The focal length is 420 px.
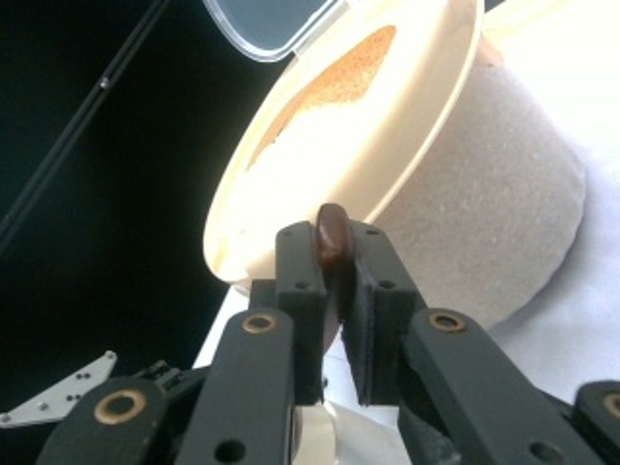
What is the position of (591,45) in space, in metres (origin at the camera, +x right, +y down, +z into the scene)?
(0.191, -0.127, 0.293)

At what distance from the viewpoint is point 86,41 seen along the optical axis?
115.4cm

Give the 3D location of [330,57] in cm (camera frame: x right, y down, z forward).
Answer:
(1.2, -10.7, 25.8)

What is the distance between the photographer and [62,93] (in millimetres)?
1105

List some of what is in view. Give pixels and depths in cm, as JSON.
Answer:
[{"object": "rice bin", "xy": [462, 194], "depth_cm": 17.8}, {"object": "spoon handle", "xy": [332, 237], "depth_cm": 9.6}]

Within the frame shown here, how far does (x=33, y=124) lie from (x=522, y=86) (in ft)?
3.95

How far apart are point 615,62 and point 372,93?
0.672 feet

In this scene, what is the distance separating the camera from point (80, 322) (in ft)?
3.48

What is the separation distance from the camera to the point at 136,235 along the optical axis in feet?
3.81

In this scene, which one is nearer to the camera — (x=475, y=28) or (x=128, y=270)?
(x=475, y=28)

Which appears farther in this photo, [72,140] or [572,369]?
[72,140]

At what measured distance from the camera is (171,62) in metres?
1.28

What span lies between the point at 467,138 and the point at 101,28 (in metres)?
1.33

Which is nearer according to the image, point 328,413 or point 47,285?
point 328,413

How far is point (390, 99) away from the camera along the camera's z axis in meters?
0.15

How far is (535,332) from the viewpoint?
0.23 m

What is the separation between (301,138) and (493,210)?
0.13 m

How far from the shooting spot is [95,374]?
34.9 cm
